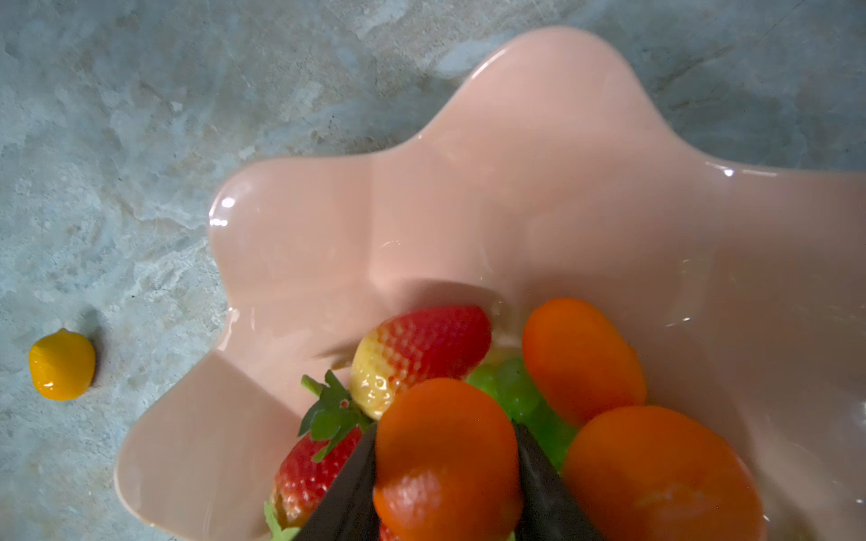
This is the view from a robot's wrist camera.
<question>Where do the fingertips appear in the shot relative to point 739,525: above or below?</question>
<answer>In the shot, the fingertips are above point 739,525.</answer>
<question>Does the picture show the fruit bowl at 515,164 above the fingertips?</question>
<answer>Yes.</answer>
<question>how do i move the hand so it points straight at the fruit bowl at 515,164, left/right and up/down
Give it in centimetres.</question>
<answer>2.4 cm right and 7.1 cm up.</answer>
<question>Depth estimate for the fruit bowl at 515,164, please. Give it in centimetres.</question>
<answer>Looks like 10.0 cm.</answer>
